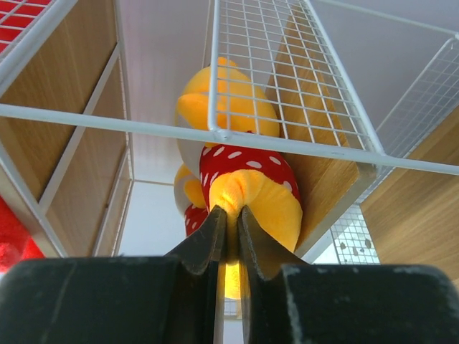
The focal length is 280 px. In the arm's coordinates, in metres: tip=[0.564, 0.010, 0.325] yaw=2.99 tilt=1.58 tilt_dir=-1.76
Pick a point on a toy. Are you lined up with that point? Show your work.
Toy: at (18, 246)
Spot straight below the gripper: (232, 210)
Offset right in the image: about -0.034 m
Offset up in the image: about -0.016 m
Image right, in the arm's axes = (cos(yaw), sin(yaw)) = (cos(2.99), sin(2.99)) = (-0.989, 0.151)
Image up, in the arm's axes = (-sin(yaw), cos(yaw)) = (-0.151, -0.989)
Move = offset right * image right + offset up * image up = -0.034 * (-0.989, 0.151) + (-0.016) * (-0.151, -0.989) = (0.036, 0.011) m
New position = tip + move = (0.564, 0.010) + (0.036, 0.011) = (0.600, 0.021) m
Length of the move = sqrt(0.036^2 + 0.011^2) = 0.038 m
Lined up (within 0.02 m)? 0.038 >= 0.02, so no
